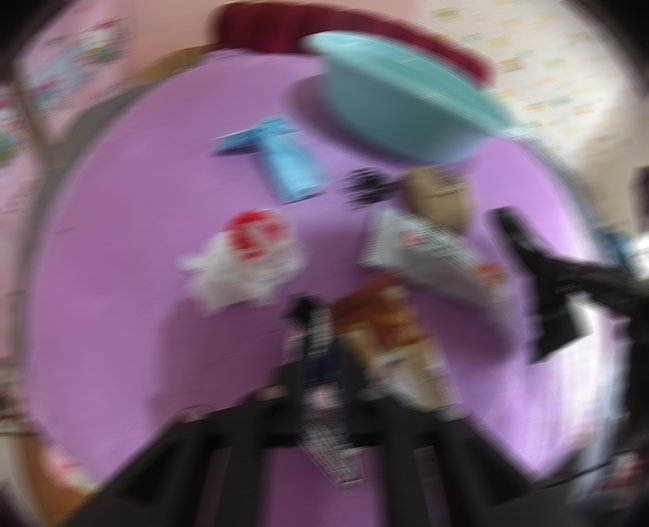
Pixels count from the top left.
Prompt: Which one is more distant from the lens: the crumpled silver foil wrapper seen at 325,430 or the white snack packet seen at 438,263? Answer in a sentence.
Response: Of the pair the crumpled silver foil wrapper seen at 325,430 and the white snack packet seen at 438,263, the one farther out is the white snack packet.

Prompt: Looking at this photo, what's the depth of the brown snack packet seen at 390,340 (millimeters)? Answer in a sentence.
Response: From the lens, the brown snack packet seen at 390,340 is about 136 mm away.

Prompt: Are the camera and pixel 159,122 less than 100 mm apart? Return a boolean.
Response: false

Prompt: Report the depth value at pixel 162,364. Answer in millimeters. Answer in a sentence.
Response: Pixel 162,364 is at a depth of 126 mm.

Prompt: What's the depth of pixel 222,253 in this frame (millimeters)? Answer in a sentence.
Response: The distance between the lens and pixel 222,253 is 120 mm.

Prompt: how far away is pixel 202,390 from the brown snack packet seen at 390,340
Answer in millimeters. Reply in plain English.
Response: Straight-line distance, the brown snack packet seen at 390,340 to pixel 202,390: 114 mm.

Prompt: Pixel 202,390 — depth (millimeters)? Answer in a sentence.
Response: The range from the camera to pixel 202,390 is 126 mm.

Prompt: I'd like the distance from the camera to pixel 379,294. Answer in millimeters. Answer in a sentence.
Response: The z-distance from the camera to pixel 379,294 is 150 mm.

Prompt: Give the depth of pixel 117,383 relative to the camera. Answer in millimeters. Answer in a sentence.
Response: From where the picture was taken, pixel 117,383 is about 113 mm away.

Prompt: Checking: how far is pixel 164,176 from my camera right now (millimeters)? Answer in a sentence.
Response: Seen from the camera, pixel 164,176 lies at a depth of 178 mm.

